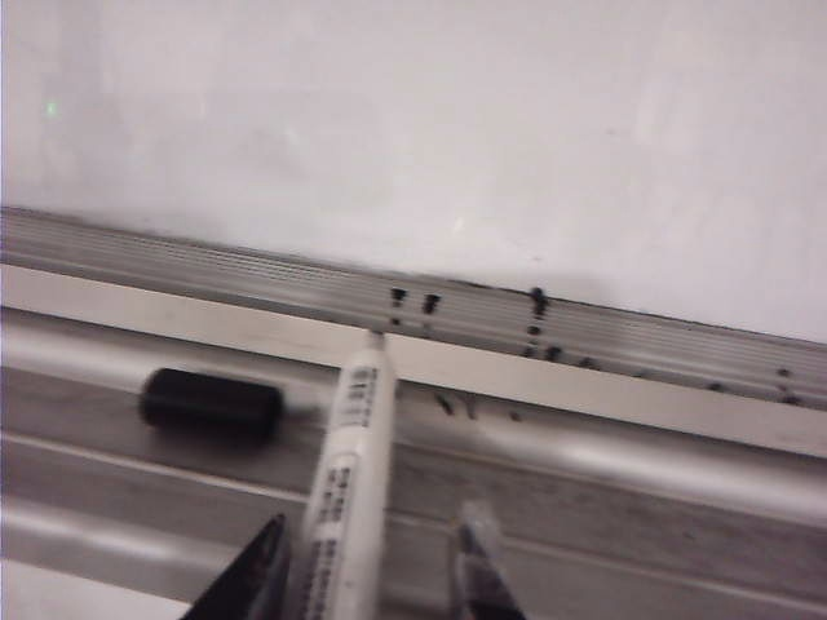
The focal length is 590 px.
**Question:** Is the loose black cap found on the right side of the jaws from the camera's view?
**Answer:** no

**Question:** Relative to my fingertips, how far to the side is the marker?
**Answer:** 0.4 cm left

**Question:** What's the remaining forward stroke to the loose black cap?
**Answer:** around 5.2 cm

